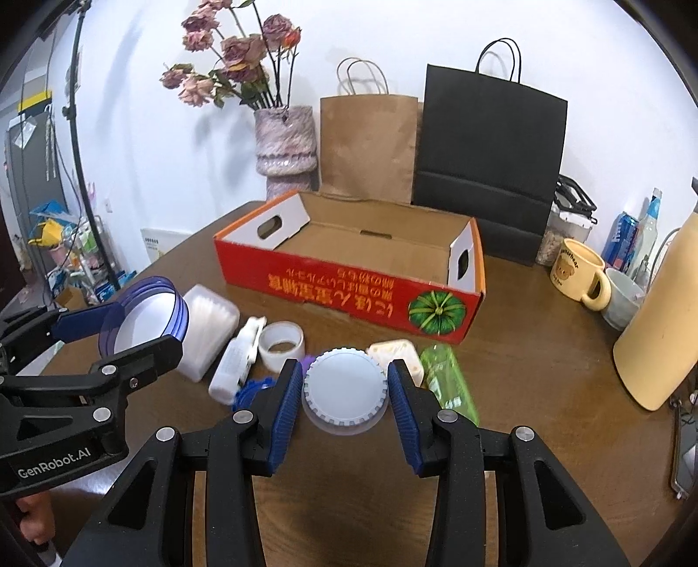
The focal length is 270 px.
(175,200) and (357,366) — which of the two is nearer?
(357,366)

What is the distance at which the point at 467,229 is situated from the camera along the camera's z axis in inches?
15.09

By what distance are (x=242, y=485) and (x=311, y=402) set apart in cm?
5.6

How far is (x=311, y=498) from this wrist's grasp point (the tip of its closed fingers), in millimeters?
113

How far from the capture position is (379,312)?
283mm

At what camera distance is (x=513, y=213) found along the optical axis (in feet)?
1.25

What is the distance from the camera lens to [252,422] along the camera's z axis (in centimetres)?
7.1

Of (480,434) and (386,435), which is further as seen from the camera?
(386,435)

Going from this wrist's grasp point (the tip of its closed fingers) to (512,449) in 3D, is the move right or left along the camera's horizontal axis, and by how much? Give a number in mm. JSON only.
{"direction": "right", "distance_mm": 47}

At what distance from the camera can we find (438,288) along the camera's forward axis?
0.782 ft

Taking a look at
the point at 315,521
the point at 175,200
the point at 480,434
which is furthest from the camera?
the point at 175,200

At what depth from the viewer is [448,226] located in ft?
1.35

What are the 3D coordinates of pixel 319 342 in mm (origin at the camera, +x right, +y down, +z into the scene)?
(-27, 49, 275)

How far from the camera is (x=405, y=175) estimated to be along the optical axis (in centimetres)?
45.8

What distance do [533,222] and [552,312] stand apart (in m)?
0.17

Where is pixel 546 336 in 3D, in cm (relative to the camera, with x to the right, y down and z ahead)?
(26.3, 5.3, 27.5)

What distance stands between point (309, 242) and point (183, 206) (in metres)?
0.66

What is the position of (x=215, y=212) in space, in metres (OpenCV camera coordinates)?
(-0.418, -0.267, 0.759)

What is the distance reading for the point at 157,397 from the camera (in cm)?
20.3

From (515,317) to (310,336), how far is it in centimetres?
26.5

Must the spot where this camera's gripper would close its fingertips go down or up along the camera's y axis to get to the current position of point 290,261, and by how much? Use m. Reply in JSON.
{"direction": "up", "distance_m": 0.073}

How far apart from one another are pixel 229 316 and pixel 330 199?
30.2 cm

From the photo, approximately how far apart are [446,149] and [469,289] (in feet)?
0.86

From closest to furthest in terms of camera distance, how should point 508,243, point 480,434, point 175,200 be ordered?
point 480,434 < point 508,243 < point 175,200

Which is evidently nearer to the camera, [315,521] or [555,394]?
[315,521]

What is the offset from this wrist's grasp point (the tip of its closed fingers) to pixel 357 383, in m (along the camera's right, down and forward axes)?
(0.004, 0.000, -0.020)

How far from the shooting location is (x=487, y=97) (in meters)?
0.29
